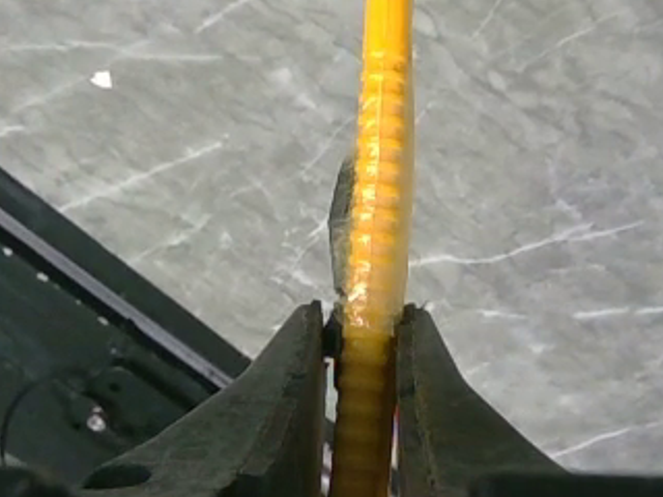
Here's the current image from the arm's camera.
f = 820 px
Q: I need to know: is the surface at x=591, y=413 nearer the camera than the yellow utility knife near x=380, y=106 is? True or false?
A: False
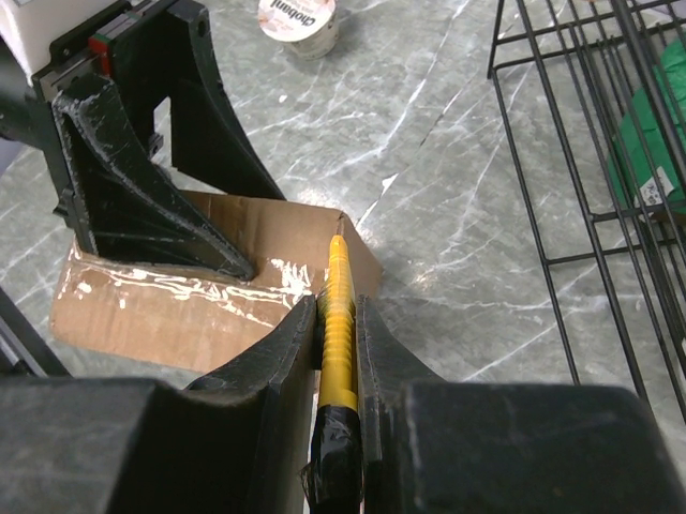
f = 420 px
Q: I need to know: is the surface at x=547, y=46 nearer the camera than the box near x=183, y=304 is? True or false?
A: False
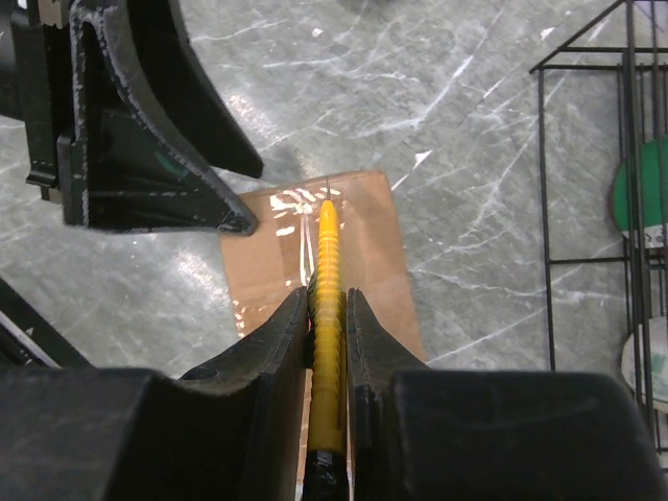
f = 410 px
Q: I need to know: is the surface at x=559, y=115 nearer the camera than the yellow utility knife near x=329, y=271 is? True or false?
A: False
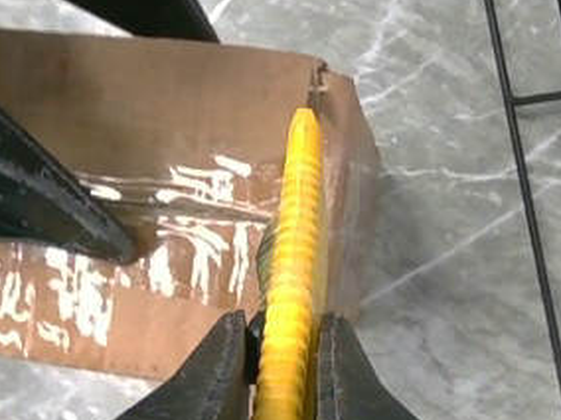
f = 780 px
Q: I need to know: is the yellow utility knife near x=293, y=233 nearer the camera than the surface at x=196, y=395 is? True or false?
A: False
